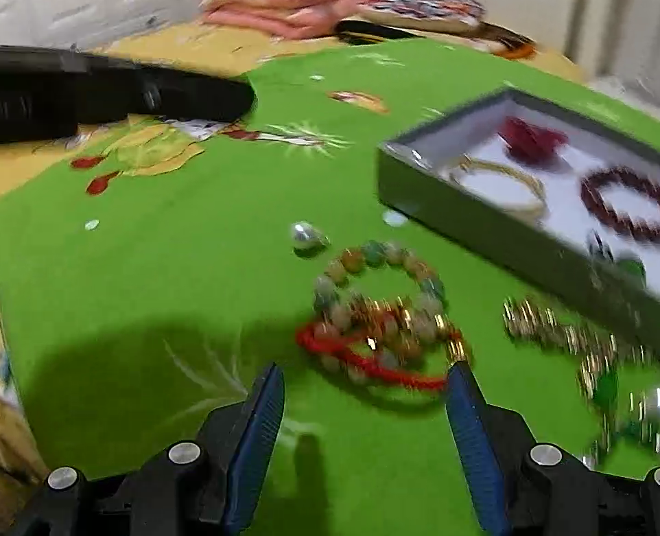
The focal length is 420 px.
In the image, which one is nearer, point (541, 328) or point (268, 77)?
point (541, 328)

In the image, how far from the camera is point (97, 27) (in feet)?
5.41

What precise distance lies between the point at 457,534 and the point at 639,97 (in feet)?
4.12

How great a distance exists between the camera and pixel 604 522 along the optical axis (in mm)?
56

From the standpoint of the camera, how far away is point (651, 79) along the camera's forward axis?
2.958ft

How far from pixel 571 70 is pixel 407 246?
117.6 cm

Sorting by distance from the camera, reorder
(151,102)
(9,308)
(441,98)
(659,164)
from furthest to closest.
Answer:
(441,98) > (659,164) > (9,308) > (151,102)

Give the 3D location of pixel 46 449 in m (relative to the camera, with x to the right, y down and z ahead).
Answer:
(-0.116, 0.072, 0.132)

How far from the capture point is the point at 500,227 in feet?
0.59

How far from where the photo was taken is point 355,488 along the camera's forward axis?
0.12 metres

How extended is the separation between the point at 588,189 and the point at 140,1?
2.32 metres

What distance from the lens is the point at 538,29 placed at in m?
1.09

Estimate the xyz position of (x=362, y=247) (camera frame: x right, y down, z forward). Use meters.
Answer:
(0.016, -0.010, 0.203)

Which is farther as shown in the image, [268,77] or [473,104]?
[268,77]

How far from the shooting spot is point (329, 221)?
22.5cm

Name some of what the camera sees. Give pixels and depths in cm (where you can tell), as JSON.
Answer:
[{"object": "loose pearl", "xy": [308, 234], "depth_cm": 20.4}, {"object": "grey tray", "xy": [498, 221], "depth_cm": 18.0}, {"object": "dark red bead bracelet", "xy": [632, 205]}]

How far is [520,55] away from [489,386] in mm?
1187

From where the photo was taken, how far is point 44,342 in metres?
0.17
